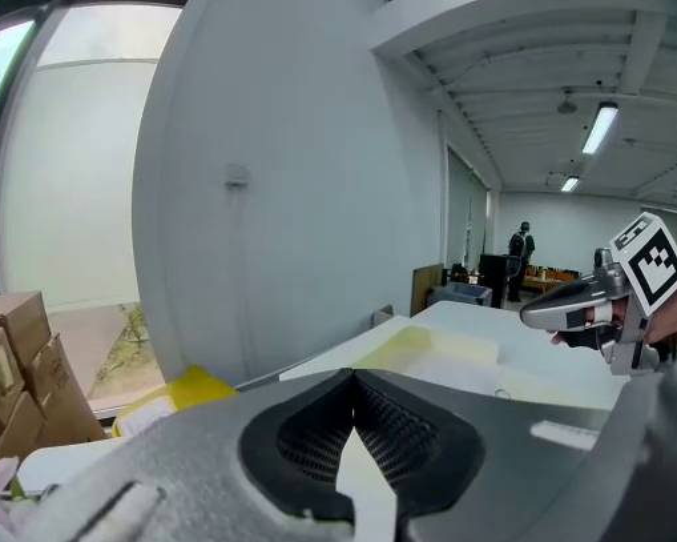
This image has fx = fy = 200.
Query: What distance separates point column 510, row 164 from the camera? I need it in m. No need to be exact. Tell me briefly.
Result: Roughly 3.0 m.
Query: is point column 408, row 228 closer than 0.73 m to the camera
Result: no
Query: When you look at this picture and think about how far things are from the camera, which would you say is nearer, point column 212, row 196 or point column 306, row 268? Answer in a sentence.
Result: It's point column 212, row 196.
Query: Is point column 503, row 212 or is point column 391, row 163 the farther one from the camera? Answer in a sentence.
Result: My answer is point column 503, row 212.
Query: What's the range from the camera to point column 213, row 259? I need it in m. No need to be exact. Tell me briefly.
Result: Roughly 0.7 m from the viewpoint.
